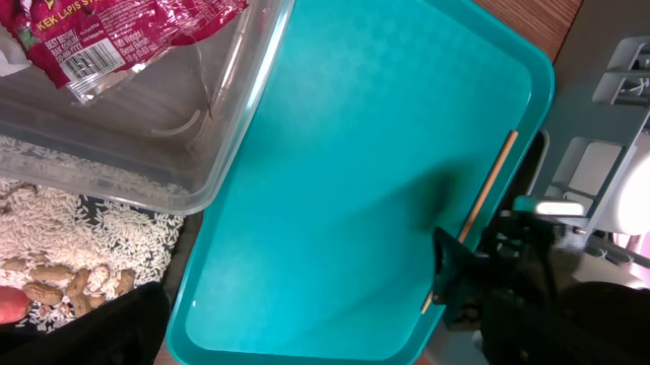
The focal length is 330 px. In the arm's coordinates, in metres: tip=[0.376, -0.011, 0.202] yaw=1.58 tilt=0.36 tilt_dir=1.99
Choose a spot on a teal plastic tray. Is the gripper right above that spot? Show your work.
Teal plastic tray: at (407, 80)
Where the gripper would land: (246, 150)
Error right in the image ≈ 0.151 m
Error up in the image ≈ 0.059 m
Image right, in the arm's axes = (cos(yaw), sin(yaw)) = (cos(1.58), sin(1.58)) = (-0.009, 1.000)
Image up, in the arm's axes = (-sin(yaw), cos(yaw)) = (-1.000, -0.009)
Move = error right × image right + error up × image up = 0.151 × (-0.009, 1.000) + 0.059 × (-1.000, -0.009) = (-0.060, 0.150) m
Goal = tip + move = (0.376, -0.011) + (-0.060, 0.150) = (0.316, 0.139) m
Distance to move = √((-0.060)² + 0.150²) = 0.162 m
Lined up (within 0.02 m)? 0.162 ≥ 0.02, so no
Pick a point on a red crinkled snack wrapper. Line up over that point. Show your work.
Red crinkled snack wrapper: at (84, 37)
Where the gripper would land: (246, 150)
Error right in the image ≈ -0.094 m
Error up in the image ≈ 0.083 m
Image right, in the arm's axes = (cos(yaw), sin(yaw)) = (cos(1.58), sin(1.58)) = (-0.009, 1.000)
Image up, in the arm's axes = (-sin(yaw), cos(yaw)) = (-1.000, -0.009)
Move = error right × image right + error up × image up = -0.094 × (-0.009, 1.000) + 0.083 × (-1.000, -0.009) = (-0.082, -0.095) m
Goal = tip + move = (0.376, -0.011) + (-0.082, -0.095) = (0.294, -0.106) m
Distance to move = √((-0.082)² + (-0.095)²) = 0.125 m
Lined up already (within 0.02 m)? 0.125 ≥ 0.02, so no
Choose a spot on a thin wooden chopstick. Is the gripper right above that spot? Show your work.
Thin wooden chopstick: at (513, 135)
Where the gripper would land: (246, 150)
Error right in the image ≈ 0.288 m
Error up in the image ≈ 0.002 m
Image right, in the arm's axes = (cos(yaw), sin(yaw)) = (cos(1.58), sin(1.58)) = (-0.009, 1.000)
Image up, in the arm's axes = (-sin(yaw), cos(yaw)) = (-1.000, -0.009)
Move = error right × image right + error up × image up = 0.288 × (-0.009, 1.000) + 0.002 × (-1.000, -0.009) = (-0.005, 0.288) m
Goal = tip + move = (0.376, -0.011) + (-0.005, 0.288) = (0.371, 0.277) m
Distance to move = √((-0.005)² + 0.288²) = 0.288 m
Lined up (within 0.02 m)? 0.288 ≥ 0.02, so no
